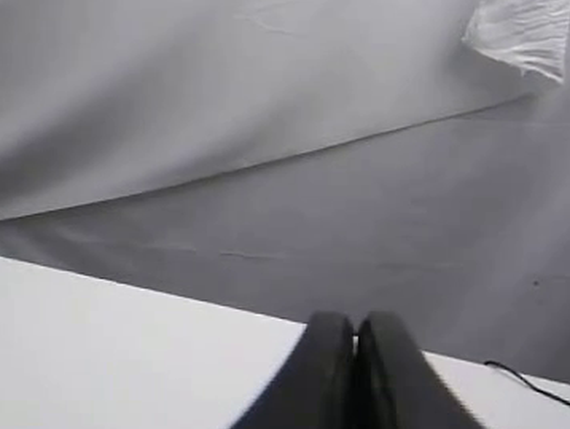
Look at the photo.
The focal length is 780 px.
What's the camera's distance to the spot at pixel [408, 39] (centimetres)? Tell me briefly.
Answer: The depth of the spot at pixel [408, 39] is 116.3 cm.
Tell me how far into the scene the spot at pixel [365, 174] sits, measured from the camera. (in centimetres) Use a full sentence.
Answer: The camera sees the spot at pixel [365, 174] at a depth of 123.1 cm.
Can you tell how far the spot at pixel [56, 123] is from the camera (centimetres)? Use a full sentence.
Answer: In camera coordinates, the spot at pixel [56, 123] has a depth of 131.3 cm.
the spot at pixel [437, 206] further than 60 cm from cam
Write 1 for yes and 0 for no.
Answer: 1
